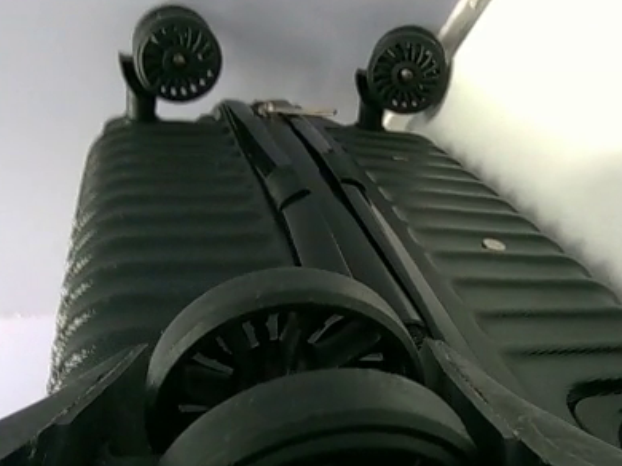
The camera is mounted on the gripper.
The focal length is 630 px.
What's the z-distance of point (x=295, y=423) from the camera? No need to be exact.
About 8 cm

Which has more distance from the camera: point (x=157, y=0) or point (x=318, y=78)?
Point (x=318, y=78)

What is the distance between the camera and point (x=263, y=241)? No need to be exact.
About 24 cm

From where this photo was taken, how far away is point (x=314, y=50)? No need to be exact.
About 46 cm

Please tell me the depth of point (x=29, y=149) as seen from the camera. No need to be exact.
About 52 cm

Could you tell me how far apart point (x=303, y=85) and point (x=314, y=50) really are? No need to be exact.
About 4 cm

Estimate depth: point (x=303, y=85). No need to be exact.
About 49 cm

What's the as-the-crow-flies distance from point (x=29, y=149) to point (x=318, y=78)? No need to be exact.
About 24 cm

